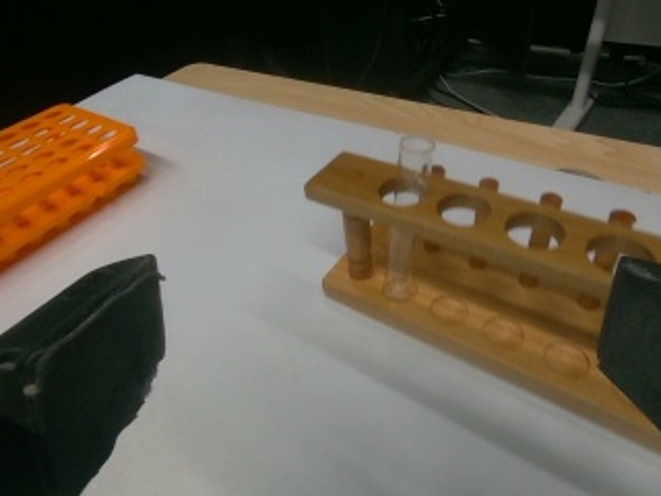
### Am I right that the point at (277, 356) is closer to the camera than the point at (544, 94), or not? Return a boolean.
true

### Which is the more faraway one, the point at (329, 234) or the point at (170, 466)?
point at (329, 234)

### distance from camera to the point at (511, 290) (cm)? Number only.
24.6

